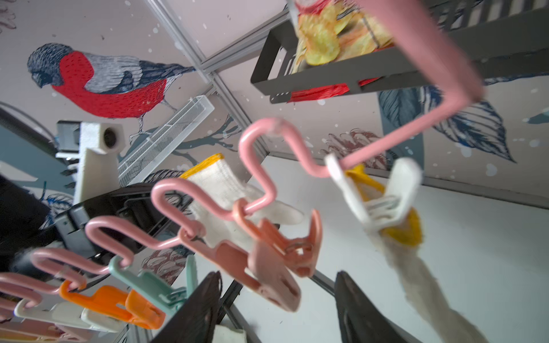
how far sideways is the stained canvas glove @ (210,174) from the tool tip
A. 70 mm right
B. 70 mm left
B.
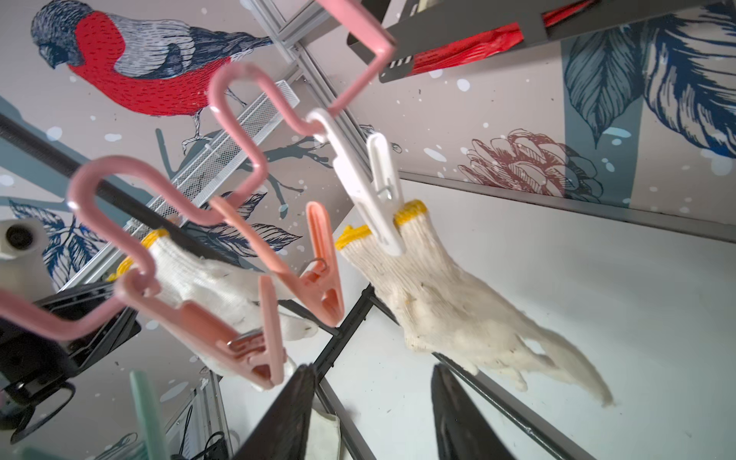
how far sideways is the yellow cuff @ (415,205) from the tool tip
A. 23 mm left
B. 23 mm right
B.
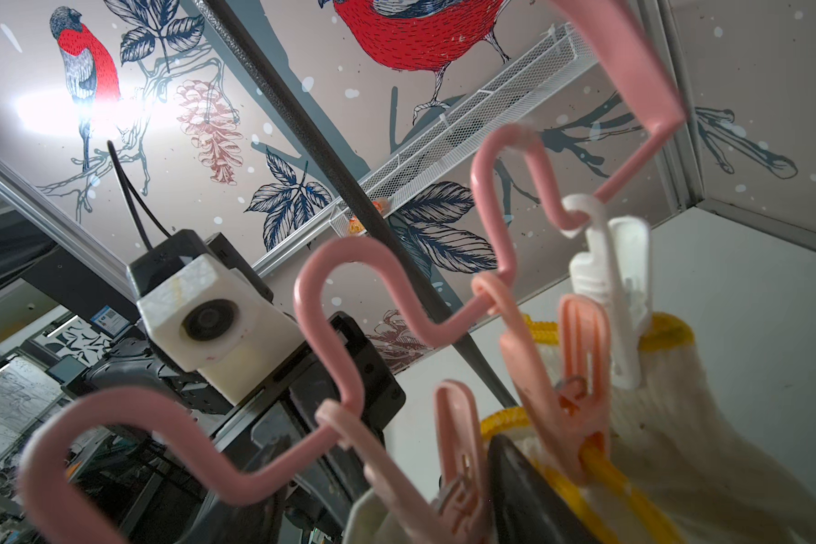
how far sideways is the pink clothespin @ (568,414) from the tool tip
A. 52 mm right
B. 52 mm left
A.
